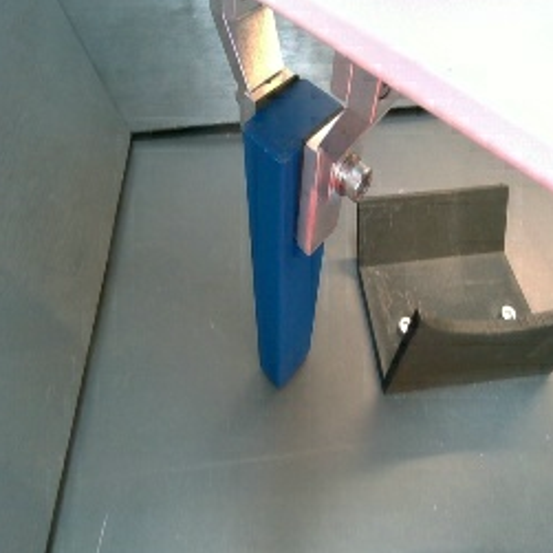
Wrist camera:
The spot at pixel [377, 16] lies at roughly 0.07 meters from the camera.
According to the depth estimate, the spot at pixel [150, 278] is 0.28 meters from the camera.
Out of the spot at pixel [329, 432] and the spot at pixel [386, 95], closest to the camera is the spot at pixel [386, 95].
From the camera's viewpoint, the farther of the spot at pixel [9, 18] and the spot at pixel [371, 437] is the spot at pixel [9, 18].
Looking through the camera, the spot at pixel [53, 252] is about 0.25 meters away.
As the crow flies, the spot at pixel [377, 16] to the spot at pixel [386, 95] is 0.03 meters.
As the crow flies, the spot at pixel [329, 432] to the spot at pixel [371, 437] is 0.03 meters.
